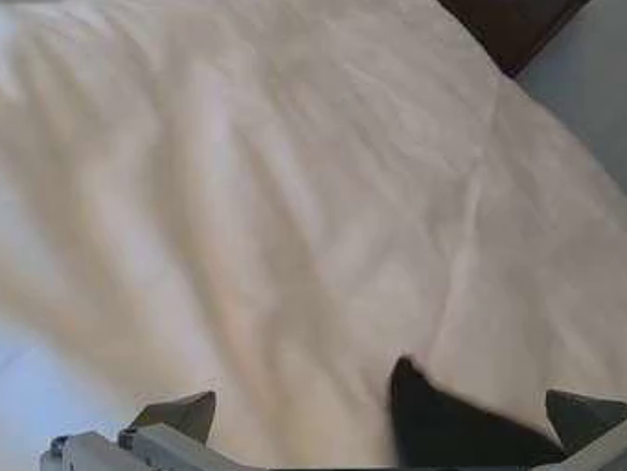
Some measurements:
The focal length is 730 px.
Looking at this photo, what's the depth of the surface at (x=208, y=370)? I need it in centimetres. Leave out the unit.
25.2
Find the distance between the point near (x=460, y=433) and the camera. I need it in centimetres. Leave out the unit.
31.7
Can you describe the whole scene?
A large, pale cream cloth with soft folds and wrinkles fills most of the view. The tips of a grey gripper reach in along the bottom, with a dark, pointed shape between them. A dark brown object sits at the top right beside a plain grey area, and a pale bluish-white patch shows at the lower left.
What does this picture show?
A robot gripper is held over a large, wrinkled, pale cream cloth, with a dark pointed object at the bottom edge of the view.
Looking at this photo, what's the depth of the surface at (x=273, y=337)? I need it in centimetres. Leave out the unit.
29.9
